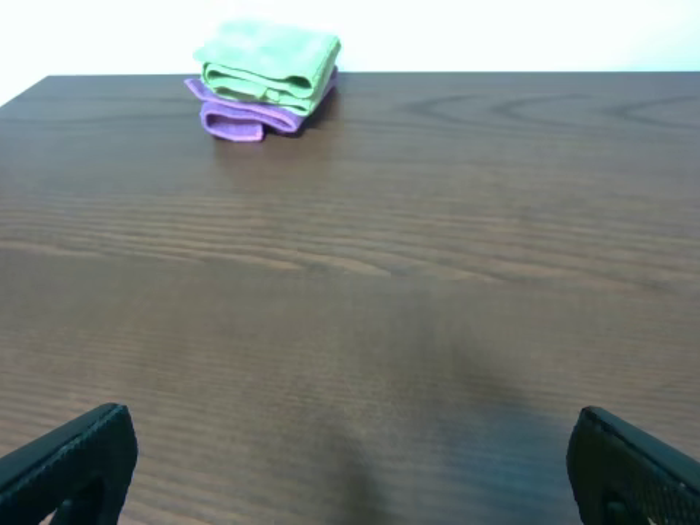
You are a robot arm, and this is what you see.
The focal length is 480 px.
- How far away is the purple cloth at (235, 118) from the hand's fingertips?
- approximately 43 cm
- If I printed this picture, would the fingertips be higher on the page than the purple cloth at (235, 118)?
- no
